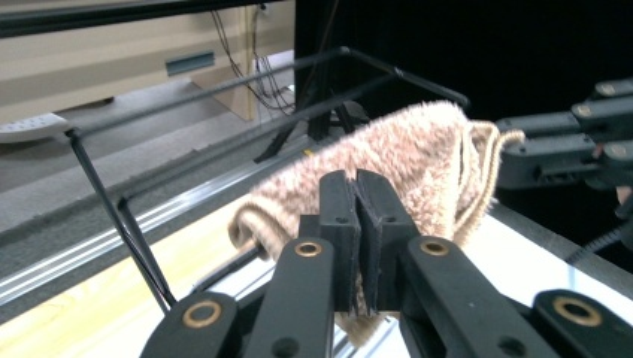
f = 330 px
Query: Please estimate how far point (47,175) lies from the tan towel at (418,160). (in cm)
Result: 161.5 cm
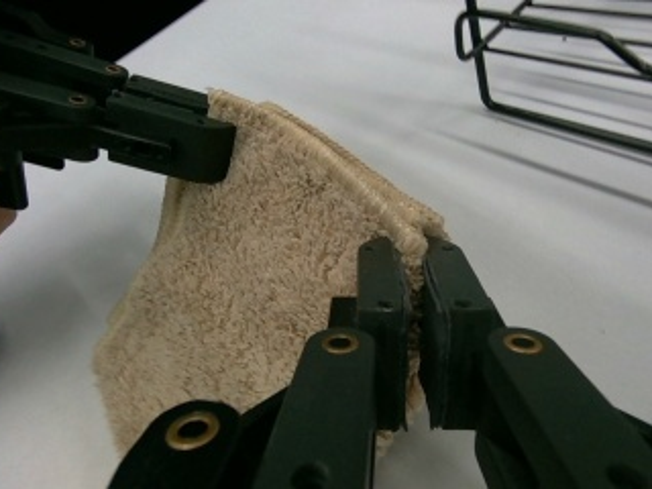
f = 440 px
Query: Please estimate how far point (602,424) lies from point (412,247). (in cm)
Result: 6.0 cm
